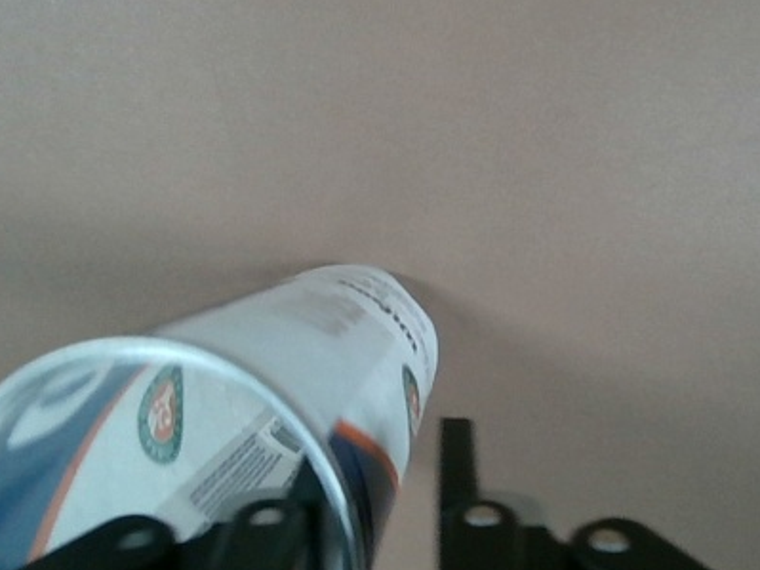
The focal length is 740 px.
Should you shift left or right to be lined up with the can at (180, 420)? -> Left, no doubt.
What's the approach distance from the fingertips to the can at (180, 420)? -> It's 41 millimeters.
